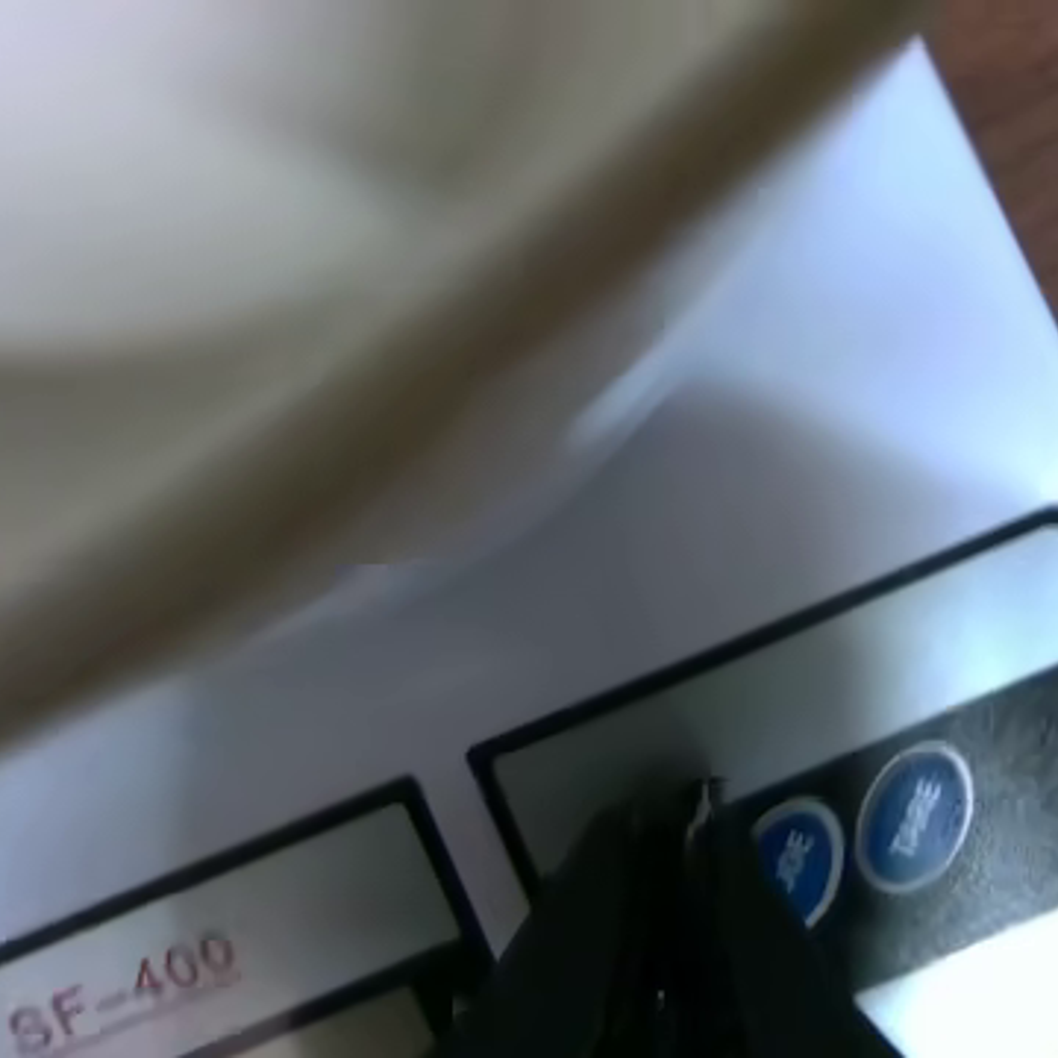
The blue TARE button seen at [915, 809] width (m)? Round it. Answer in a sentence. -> The blue TARE button seen at [915, 809] measures 0.01 meters across.
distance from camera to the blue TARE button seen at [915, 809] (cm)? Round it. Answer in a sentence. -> Relative to the camera, the blue TARE button seen at [915, 809] sits at a depth of 10 centimeters.
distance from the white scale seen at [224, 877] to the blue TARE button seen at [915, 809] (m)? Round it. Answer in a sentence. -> The white scale seen at [224, 877] and the blue TARE button seen at [915, 809] are 0.07 meters apart.
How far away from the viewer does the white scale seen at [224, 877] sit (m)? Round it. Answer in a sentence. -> From the lens, the white scale seen at [224, 877] is about 0.09 meters away.
